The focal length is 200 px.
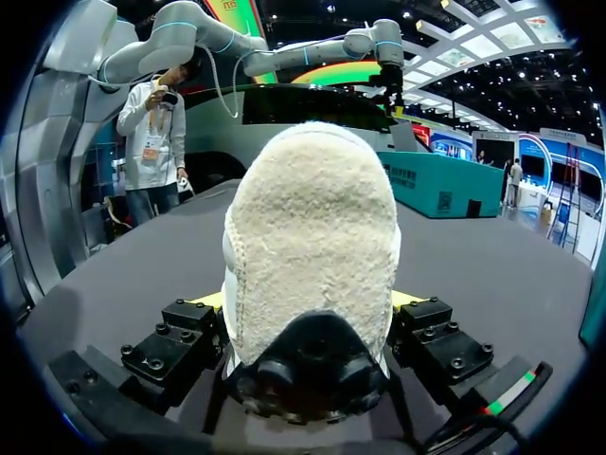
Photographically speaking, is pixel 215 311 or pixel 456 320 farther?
pixel 456 320

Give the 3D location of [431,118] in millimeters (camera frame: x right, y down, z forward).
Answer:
(4228, -3377, 5115)

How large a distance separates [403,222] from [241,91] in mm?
2755

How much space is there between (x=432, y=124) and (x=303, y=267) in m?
7.24

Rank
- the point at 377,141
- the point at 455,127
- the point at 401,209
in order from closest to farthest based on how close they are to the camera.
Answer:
1. the point at 401,209
2. the point at 377,141
3. the point at 455,127

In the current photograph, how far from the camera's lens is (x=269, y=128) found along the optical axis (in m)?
2.38

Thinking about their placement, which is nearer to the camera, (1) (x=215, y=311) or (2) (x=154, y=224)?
(1) (x=215, y=311)

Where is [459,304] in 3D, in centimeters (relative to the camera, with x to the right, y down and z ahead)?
(14.3, 7.9, 13.2)

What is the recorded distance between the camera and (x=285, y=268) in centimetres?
5.5

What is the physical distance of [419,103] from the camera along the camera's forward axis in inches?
196.62

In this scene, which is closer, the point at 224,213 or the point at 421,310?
the point at 421,310

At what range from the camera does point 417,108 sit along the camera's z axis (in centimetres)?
507.5

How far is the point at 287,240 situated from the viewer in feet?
0.18

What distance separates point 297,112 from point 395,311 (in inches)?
105.76

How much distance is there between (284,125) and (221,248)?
2473 mm

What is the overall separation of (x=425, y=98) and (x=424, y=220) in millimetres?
7071

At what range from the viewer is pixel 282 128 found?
2.39 meters

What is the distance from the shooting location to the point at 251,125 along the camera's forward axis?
2.35m

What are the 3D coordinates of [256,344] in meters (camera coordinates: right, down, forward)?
(-0.015, 0.039, 0.053)

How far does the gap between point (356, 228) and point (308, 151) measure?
26 millimetres

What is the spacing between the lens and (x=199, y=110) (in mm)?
2258

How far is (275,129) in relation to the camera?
7.825ft

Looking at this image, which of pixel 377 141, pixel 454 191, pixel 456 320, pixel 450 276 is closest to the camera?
pixel 456 320
